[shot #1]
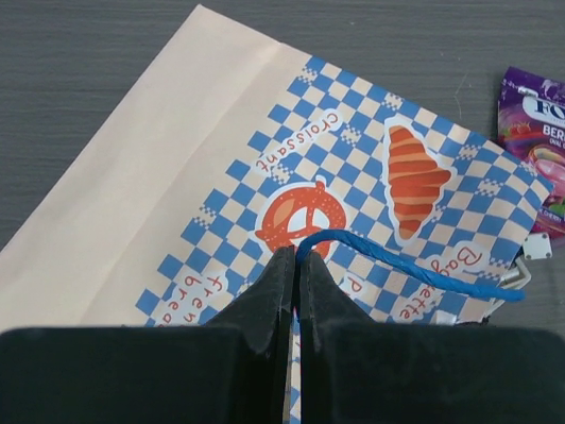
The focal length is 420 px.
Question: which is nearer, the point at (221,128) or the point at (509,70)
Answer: The point at (221,128).

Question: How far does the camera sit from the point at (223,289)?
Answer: Approximately 24.5 centimeters.

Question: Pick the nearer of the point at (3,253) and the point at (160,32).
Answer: The point at (3,253).

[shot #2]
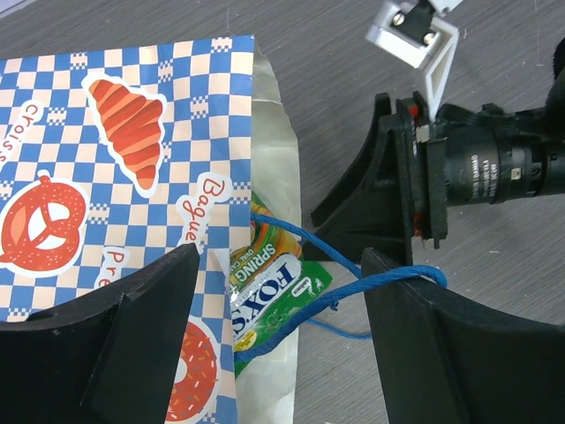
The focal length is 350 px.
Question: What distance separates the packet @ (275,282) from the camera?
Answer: Approximately 31.6 centimeters.

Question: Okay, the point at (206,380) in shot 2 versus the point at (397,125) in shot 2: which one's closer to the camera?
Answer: The point at (206,380) in shot 2.

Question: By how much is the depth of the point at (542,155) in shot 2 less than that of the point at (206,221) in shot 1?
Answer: 5.7 centimeters.

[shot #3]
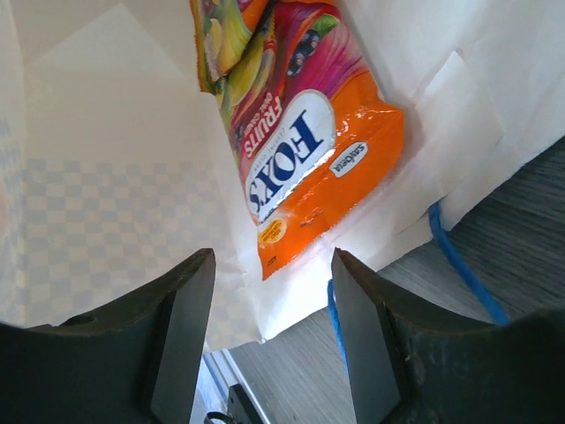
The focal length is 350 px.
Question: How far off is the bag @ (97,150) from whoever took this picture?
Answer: Approximately 28.6 centimeters.

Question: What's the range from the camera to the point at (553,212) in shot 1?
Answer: Approximately 41.7 centimeters.

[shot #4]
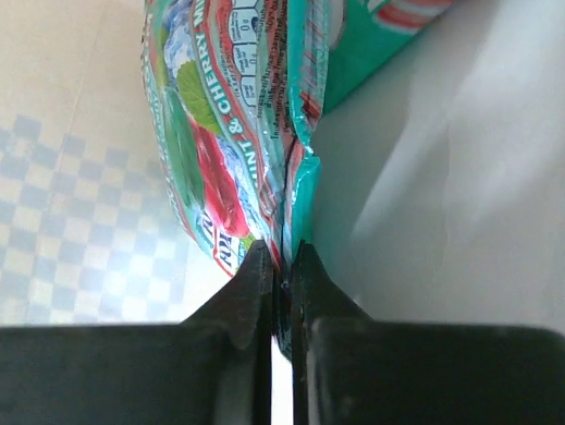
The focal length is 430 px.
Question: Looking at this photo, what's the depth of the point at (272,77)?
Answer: Approximately 12.5 centimeters.

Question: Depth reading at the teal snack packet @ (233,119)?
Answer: Approximately 14.1 centimeters.

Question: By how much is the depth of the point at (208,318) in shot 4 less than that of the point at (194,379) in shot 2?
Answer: 7.2 centimeters.

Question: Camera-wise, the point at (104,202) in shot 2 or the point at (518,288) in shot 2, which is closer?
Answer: The point at (104,202) in shot 2.

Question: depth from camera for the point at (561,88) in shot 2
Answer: Approximately 16.4 centimeters.

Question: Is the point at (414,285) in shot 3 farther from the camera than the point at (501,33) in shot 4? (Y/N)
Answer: Y.

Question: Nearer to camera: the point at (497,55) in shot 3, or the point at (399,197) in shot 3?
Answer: The point at (497,55) in shot 3.

